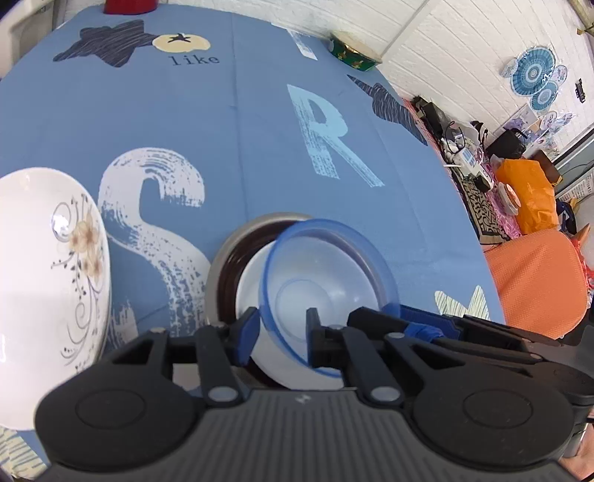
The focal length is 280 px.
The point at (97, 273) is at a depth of 132 mm.
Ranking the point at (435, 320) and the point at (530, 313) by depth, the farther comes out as the point at (530, 313).
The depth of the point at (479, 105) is 948 mm.
